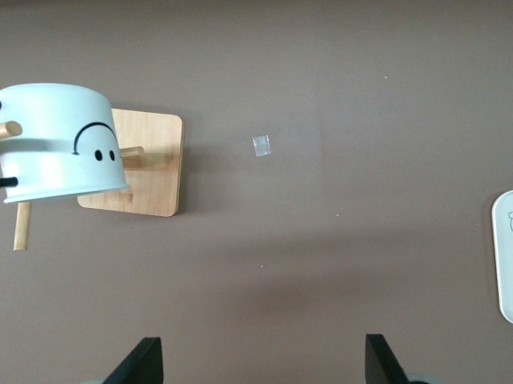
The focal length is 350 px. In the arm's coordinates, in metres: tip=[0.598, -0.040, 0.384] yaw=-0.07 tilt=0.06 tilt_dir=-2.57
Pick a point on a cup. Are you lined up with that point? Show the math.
Cup: at (63, 143)
Going straight down, the gripper lands at: (292, 222)
Error right in the picture ≈ -0.169 m
Error up in the picture ≈ 0.107 m
Picture right, in the arm's axes = (cos(yaw), sin(yaw)) = (cos(-0.07), sin(-0.07)) = (0.998, -0.070)
Picture up, in the arm's axes = (-sin(yaw), cos(yaw)) = (0.070, 0.998)
Move = error right · picture right + error up · picture up = -0.169 · (0.998, -0.070) + 0.107 · (0.070, 0.998) = (-0.161, 0.119) m
Goal = tip + move = (0.598, -0.040) + (-0.161, 0.119) = (0.437, 0.079) m
Length of the move = √((-0.161)² + 0.119²) = 0.200 m
Lined up (within 0.02 m)? 0.200 ≥ 0.02, so no
